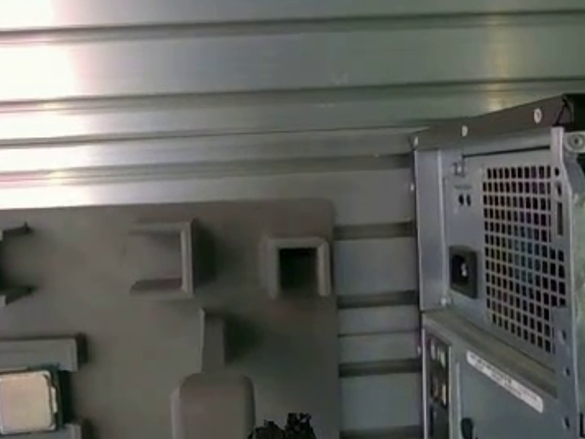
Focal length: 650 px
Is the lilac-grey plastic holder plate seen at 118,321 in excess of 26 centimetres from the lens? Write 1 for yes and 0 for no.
1
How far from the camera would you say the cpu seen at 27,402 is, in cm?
34.2 centimetres.
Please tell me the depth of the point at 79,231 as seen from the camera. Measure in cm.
35.5 centimetres.
